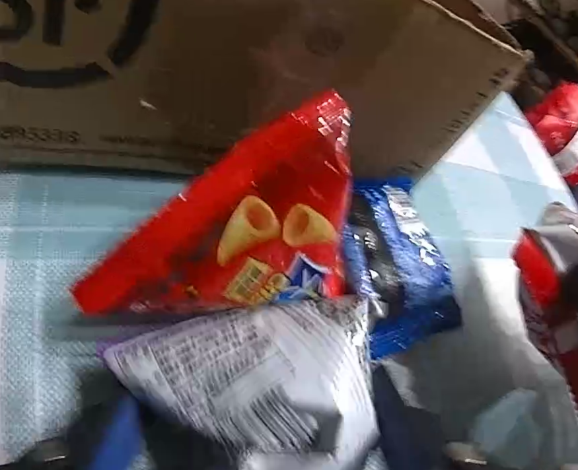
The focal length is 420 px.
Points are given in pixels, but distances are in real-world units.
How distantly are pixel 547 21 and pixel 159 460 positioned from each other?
5.796ft

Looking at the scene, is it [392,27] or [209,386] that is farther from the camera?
[392,27]

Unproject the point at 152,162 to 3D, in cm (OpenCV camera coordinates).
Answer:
(-4.9, -2.7, 14.3)

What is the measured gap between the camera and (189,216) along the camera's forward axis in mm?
88

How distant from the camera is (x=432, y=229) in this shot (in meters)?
0.213

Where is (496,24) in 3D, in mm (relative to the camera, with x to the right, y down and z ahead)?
(90, -91, 145)

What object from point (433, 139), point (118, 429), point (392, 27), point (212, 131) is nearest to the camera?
point (118, 429)

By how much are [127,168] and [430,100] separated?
118 mm

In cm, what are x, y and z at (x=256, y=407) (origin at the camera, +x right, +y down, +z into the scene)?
(-0.7, 3.8, 8.6)

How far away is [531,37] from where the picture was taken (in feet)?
4.502

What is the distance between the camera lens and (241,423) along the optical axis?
0.085 m

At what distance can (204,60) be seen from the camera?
4.42 inches

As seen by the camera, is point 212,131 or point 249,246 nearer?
point 249,246

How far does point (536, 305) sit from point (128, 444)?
138 mm

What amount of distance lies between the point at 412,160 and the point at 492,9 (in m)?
2.152

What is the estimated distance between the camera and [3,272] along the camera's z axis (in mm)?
111

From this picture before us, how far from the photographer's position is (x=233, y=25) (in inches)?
4.10

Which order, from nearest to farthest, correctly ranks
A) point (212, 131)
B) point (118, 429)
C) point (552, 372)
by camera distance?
point (118, 429)
point (212, 131)
point (552, 372)

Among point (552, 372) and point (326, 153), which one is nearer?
point (326, 153)

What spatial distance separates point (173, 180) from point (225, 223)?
7.5cm

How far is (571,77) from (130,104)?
1706mm

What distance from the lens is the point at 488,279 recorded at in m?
0.211

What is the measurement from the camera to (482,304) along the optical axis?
198 millimetres
